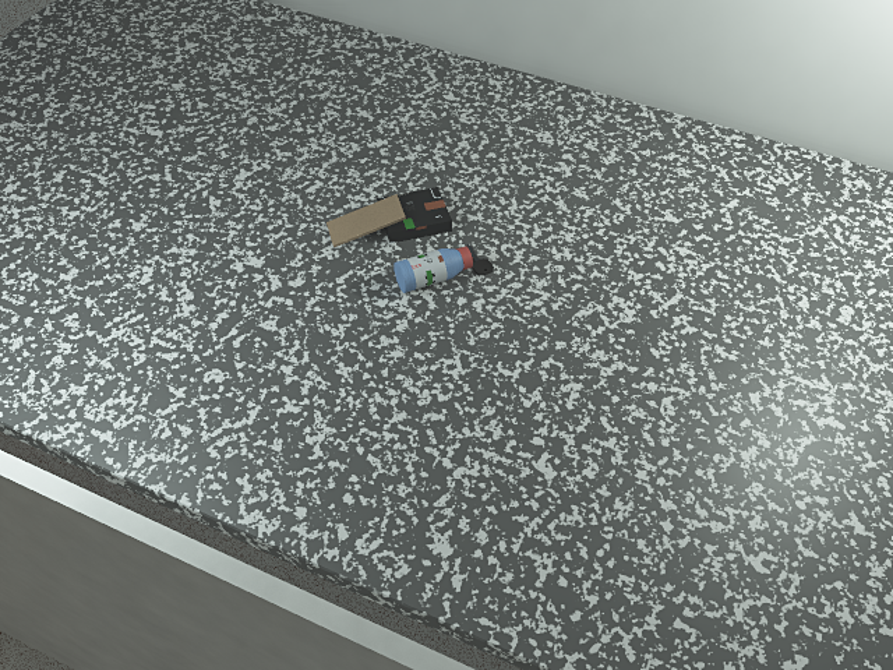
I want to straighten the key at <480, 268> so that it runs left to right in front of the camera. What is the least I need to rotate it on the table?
64°
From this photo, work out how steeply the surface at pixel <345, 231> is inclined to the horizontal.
15°
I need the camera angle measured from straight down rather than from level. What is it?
39°
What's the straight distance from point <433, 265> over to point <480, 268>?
0.08 meters
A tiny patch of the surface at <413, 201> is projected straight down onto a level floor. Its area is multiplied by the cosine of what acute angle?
0°
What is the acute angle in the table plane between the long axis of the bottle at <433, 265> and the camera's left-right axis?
23°
